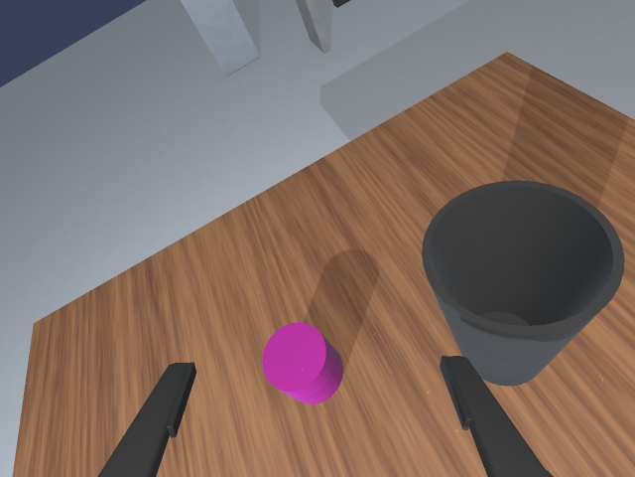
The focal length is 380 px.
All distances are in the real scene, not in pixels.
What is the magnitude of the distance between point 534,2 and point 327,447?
2074 mm

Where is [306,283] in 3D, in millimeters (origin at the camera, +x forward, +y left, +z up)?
(297, 9, -35)

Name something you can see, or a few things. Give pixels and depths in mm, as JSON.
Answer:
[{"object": "cylinder", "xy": [303, 363], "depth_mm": 223}, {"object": "cup", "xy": [520, 273], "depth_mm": 196}]

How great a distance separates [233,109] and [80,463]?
1.959 metres

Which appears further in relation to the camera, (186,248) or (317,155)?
(317,155)

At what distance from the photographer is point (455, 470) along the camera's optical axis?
20.0cm

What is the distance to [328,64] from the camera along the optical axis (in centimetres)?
195.1

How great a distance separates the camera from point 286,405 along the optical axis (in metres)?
0.249

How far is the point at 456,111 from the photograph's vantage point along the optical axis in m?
0.344

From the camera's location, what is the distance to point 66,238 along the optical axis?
187.7cm

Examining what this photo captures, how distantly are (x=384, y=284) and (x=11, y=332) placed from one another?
1957 mm

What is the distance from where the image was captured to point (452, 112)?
34.5cm

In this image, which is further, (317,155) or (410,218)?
(317,155)

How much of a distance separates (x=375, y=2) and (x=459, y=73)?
35.52 inches

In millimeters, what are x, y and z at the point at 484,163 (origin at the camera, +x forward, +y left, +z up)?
(302, -134, 60)

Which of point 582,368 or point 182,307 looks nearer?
point 582,368

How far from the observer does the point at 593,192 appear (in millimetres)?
259

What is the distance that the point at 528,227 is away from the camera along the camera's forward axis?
169 millimetres
